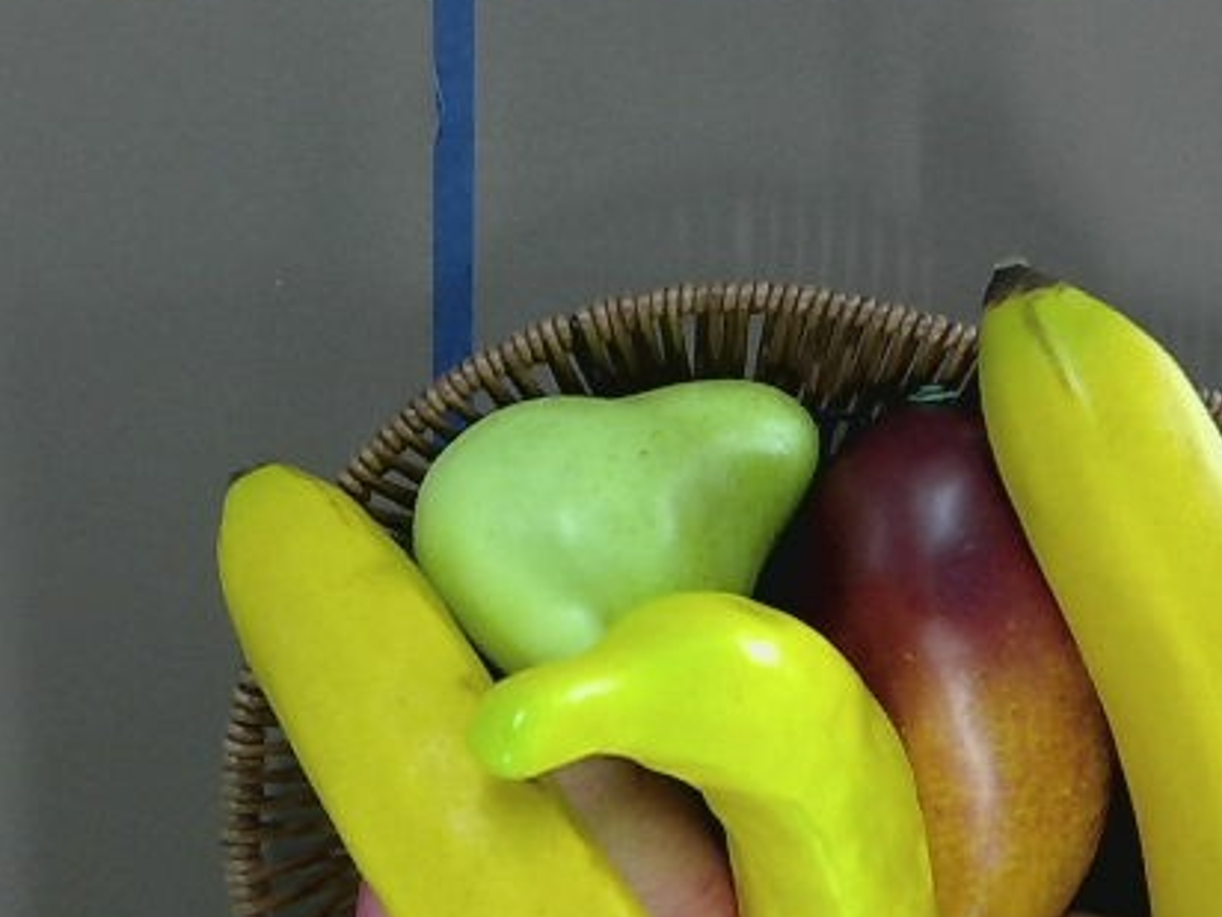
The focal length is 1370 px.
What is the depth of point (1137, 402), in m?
0.224
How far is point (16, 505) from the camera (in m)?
0.340
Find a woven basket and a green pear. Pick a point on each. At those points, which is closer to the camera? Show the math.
Woven basket: pixel (846, 354), depth ≈ 28.1 cm
Green pear: pixel (576, 508), depth ≈ 25.3 cm
Compare the depths: 25.3 < 28.1
Closer: green pear
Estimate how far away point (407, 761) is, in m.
0.227
